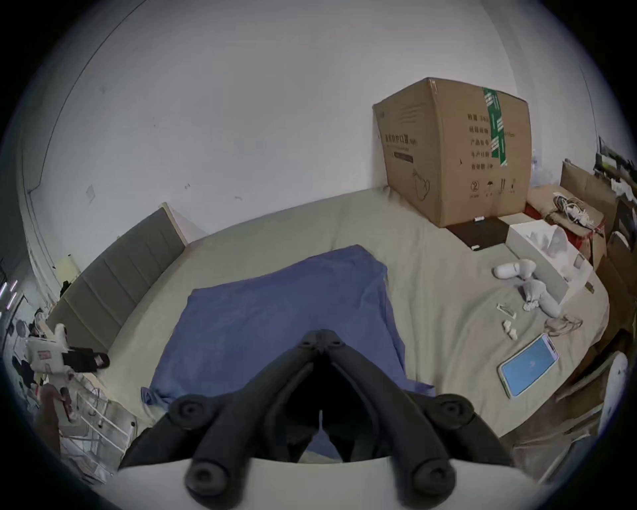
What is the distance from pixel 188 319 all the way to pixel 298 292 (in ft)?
1.300

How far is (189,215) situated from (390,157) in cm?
139.5

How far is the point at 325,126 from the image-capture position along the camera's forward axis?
90.3 cm

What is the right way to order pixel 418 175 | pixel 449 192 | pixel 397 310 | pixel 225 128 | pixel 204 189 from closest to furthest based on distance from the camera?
pixel 397 310 → pixel 449 192 → pixel 418 175 → pixel 225 128 → pixel 204 189

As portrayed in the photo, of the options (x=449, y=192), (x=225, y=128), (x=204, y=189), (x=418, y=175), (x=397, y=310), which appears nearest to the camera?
(x=397, y=310)

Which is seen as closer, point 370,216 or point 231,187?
point 370,216

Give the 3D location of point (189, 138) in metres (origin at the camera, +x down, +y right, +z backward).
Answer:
(-0.747, -0.830, -0.872)

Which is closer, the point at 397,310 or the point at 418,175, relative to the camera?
the point at 397,310

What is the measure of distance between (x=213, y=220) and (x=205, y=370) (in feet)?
3.673

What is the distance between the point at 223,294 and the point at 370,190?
0.954 m

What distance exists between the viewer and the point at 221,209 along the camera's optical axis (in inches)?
45.71

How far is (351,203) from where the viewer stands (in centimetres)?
94.2

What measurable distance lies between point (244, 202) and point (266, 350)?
1.020 meters

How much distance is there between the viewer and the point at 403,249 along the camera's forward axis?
533mm

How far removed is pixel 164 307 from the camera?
0.606 m

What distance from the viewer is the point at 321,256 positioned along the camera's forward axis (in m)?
0.589

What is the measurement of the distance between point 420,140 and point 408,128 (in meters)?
0.096

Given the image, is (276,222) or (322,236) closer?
(322,236)

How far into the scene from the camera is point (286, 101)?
31.93 inches

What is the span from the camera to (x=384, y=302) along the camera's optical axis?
1.298 ft

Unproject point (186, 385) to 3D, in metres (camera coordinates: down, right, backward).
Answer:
(0.310, -0.312, -0.302)

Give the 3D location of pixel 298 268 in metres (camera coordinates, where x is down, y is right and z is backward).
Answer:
(0.041, -0.059, -0.565)

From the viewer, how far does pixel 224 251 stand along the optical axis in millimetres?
876
